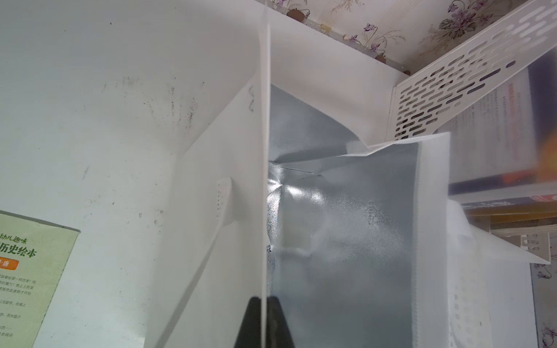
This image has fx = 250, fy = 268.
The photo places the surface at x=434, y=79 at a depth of 458 mm.
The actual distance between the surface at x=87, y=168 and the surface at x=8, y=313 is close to 169 mm.
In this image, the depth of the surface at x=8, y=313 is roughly 261 mm.
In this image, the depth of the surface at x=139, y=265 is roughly 317 mm.
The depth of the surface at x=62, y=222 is 294 mm.
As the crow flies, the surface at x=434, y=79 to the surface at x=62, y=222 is 615 mm.
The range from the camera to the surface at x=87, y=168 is 314 mm.
